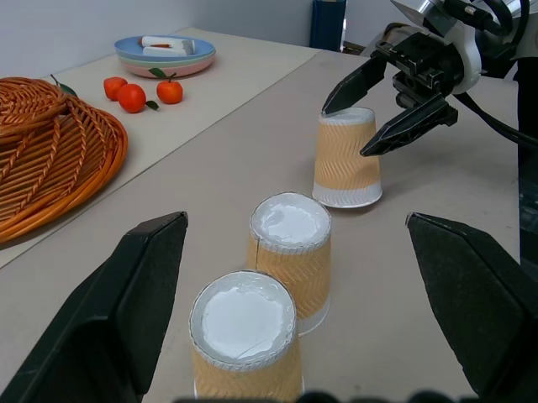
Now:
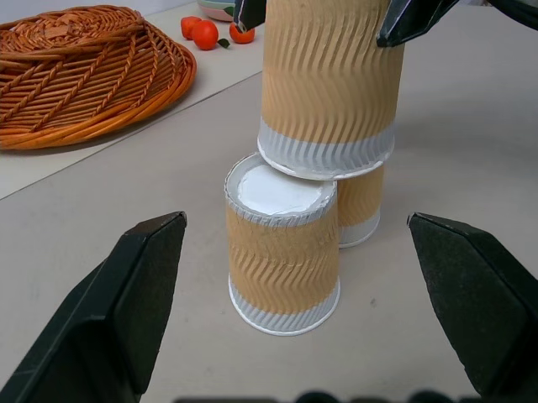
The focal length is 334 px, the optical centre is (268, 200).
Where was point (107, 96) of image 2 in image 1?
[32, 189]
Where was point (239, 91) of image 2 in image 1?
[175, 161]
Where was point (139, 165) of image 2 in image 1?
[77, 263]
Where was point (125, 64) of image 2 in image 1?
[50, 150]
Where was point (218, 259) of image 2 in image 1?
[180, 370]
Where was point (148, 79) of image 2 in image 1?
[77, 163]
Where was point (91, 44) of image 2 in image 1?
[8, 134]
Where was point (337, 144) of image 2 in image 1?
moved
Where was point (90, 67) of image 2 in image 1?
[9, 160]
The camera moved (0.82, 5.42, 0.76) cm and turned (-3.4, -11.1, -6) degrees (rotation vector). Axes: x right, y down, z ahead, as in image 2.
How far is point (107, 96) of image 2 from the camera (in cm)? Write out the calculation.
Match in image 1: (32, 189)
Lens distortion: small
Corrected for the turn = (32, 189) rotated by (3.4, 11.1, 6) degrees = (120, 152)
Shift in y = 152 − 96 = 56 px
Pixels from centre = 152 − 200 = -48 px
Depth = (focal length × move down − pixels from centre × move ahead) ÷ shift = (334 × 5.42 − (-48) × 0.76) ÷ 56 = (1810.28 − (-36.48)) ÷ 56 = 1846.76 ÷ 56 = 33.0 cm
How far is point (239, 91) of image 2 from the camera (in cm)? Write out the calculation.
Match in image 1: (175, 161)
Lens distortion: small
Corrected for the turn = (175, 161) rotated by (3.4, 11.1, 6) degrees = (247, 136)
Shift in y = 136 − 91 = 45 px
Pixels from centre = 136 − 200 = -64 px
Depth = (focal length × move down − pixels from centre × move ahead) ÷ shift = (334 × 5.42 − (-64) × 0.76) ÷ 45 = (1810.28 − (-48.64)) ÷ 45 = 1858.92 ÷ 45 = 41.3 cm
